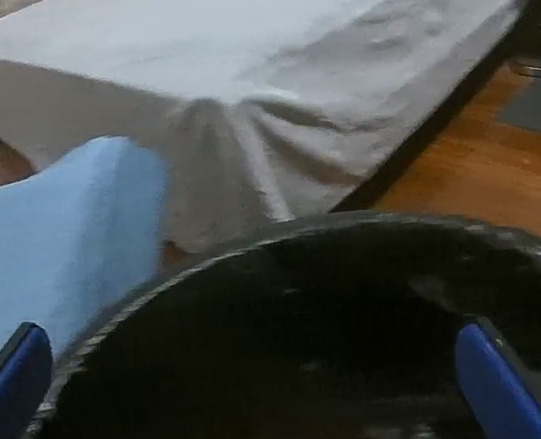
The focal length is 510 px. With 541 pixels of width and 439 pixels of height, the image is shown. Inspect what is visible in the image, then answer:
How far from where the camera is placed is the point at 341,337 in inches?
13.24

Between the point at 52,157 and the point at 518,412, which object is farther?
the point at 52,157

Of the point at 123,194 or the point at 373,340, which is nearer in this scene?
the point at 373,340

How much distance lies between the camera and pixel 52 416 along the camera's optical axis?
24.3 cm

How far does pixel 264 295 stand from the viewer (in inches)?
12.90

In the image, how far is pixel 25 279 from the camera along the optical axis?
37.1cm

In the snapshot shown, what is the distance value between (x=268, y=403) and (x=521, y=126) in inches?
47.23

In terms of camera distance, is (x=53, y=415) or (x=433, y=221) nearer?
(x=53, y=415)

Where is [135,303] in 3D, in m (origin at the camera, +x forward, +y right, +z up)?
(0.304, -0.084, -0.053)

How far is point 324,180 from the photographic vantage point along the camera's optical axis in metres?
0.919

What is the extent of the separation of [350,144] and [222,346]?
679mm

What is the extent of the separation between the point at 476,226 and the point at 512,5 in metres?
1.503

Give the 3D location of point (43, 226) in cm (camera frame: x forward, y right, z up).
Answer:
(42.5, -20.5, -0.9)

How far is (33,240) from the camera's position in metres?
0.411

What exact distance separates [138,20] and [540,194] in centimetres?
104.7

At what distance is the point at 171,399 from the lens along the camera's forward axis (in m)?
0.306

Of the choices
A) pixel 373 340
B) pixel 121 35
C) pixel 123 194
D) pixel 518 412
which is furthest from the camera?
pixel 121 35

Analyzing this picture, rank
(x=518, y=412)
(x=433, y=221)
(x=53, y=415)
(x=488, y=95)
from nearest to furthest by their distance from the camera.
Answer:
(x=518, y=412)
(x=53, y=415)
(x=433, y=221)
(x=488, y=95)

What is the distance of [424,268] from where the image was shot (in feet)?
1.006

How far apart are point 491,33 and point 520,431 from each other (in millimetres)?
1518

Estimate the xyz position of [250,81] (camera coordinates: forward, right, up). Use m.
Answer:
(0.745, -0.029, 0.209)

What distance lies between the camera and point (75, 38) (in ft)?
3.764

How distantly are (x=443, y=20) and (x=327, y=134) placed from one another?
0.538 metres
